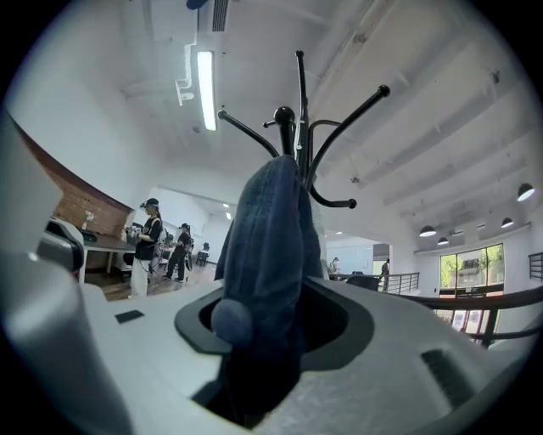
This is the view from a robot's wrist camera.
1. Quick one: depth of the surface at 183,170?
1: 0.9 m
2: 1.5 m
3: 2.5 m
3
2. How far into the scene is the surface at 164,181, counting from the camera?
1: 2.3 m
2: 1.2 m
1
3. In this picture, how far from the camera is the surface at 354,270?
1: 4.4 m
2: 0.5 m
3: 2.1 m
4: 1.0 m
1
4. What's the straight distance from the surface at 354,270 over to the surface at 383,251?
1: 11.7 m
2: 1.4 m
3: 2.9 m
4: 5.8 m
2
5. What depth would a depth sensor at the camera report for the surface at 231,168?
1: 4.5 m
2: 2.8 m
2
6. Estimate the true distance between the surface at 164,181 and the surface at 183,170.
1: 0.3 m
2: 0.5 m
2
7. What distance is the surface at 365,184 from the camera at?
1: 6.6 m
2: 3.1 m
2
